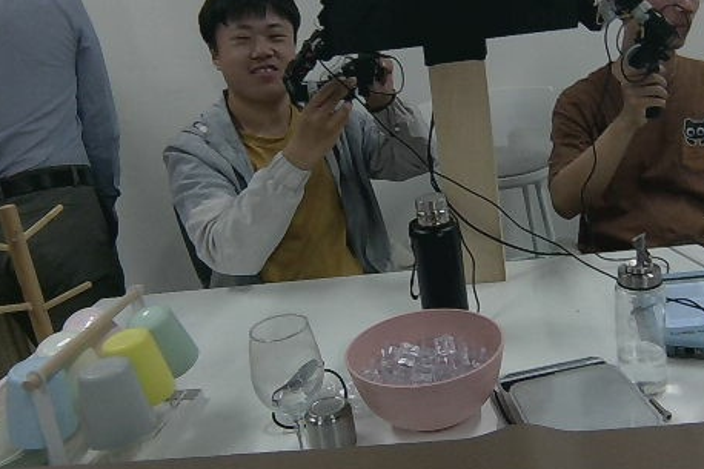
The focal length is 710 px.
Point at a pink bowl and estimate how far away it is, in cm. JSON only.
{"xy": [423, 408], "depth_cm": 79.1}
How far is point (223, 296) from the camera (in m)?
1.388
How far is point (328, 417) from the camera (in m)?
0.831
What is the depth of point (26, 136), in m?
1.505
